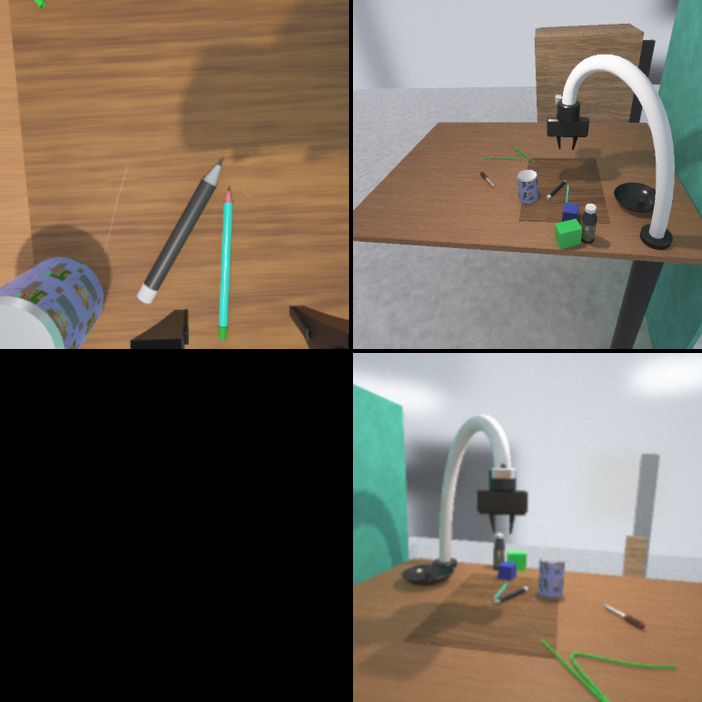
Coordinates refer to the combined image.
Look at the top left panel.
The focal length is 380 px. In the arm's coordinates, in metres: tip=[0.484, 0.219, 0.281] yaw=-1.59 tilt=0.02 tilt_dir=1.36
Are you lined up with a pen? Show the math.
Pen: pixel (225, 267)
Where the gripper would land: (214, 232)
Offset right in the image ~ 0.009 m
Offset up in the image ~ -0.030 m
Image right, in the arm's axes = (cos(yaw), sin(yaw)) = (cos(-1.59), sin(-1.59)) = (-0.019, -1.000)
Image up, in the arm's axes = (-sin(yaw), cos(yaw)) = (1.000, -0.019)
Move = offset right * image right + offset up * image up = 0.009 * (-0.019, -1.000) + (-0.030) * (1.000, -0.019) = (-0.030, -0.008) m
Target = tip + move = (0.484, 0.219) + (-0.030, -0.008) = (0.454, 0.211) m
Length of the move = sqrt((-0.030)**2 + (-0.008)**2) = 0.031 m
Lined up (within 0.02 m)? 0.031 >= 0.02, so no
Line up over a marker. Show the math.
Marker: pixel (179, 235)
Where the gripper would land: (214, 232)
Offset right in the image ~ -0.030 m
Offset up in the image ~ 0.000 m
Image right, in the arm's axes = (cos(yaw), sin(yaw)) = (cos(-1.59), sin(-1.59)) = (-0.019, -1.000)
Image up, in the arm's axes = (-sin(yaw), cos(yaw)) = (1.000, -0.019)
Move = offset right * image right + offset up * image up = -0.030 * (-0.019, -1.000) + 0.000 * (1.000, -0.019) = (0.001, 0.030) m
Target = tip + move = (0.484, 0.219) + (0.001, 0.030) = (0.485, 0.249) m
Length of the move = sqrt(0.001**2 + 0.030**2) = 0.030 m
Lined up before the move (within 0.02 m)? 0.030 >= 0.02, so no
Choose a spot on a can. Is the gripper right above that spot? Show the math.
Can: pixel (28, 319)
Where the gripper would land: (214, 232)
Offset right in the image ~ -0.119 m
Offset up in the image ~ -0.030 m
Image right, in the arm's axes = (cos(yaw), sin(yaw)) = (cos(-1.59), sin(-1.59)) = (-0.019, -1.000)
Image up, in the arm's axes = (-sin(yaw), cos(yaw)) = (1.000, -0.019)
Move = offset right * image right + offset up * image up = -0.119 * (-0.019, -1.000) + (-0.030) * (1.000, -0.019) = (-0.028, 0.120) m
Target = tip + move = (0.484, 0.219) + (-0.028, 0.120) = (0.456, 0.339) m
Length of the move = sqrt((-0.028)**2 + 0.120**2) = 0.123 m
Lined up (within 0.02 m)? 0.123 >= 0.02, so no
